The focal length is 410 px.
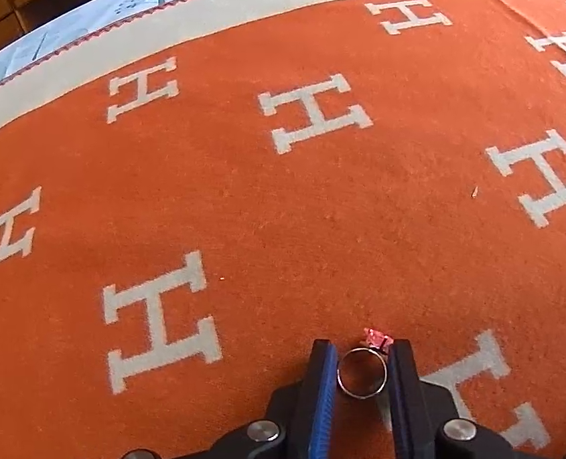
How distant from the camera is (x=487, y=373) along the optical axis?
0.115 meters

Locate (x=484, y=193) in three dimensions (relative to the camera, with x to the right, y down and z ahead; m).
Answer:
(0.081, -0.015, 0.152)

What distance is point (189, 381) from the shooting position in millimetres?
132

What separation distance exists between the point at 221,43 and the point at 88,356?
19.5 centimetres

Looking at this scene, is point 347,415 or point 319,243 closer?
point 347,415

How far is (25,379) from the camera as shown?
0.141 metres

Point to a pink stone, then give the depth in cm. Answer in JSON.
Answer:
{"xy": [376, 338], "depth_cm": 12.8}

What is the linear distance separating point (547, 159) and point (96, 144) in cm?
22.9

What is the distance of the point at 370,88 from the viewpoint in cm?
19.6

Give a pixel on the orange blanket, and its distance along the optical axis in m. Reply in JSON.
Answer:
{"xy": [306, 194], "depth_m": 0.166}

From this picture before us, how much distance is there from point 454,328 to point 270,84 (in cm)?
15.1

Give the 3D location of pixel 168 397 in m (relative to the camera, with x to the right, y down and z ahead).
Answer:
(-0.041, 0.057, 0.130)

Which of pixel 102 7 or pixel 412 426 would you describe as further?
pixel 102 7

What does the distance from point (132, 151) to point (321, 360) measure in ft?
0.480

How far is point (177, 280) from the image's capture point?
15.4 cm

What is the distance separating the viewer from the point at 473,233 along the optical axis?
0.144 meters

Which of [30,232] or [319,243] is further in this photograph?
[30,232]

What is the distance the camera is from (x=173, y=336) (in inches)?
5.59

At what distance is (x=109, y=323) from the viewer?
14.9cm
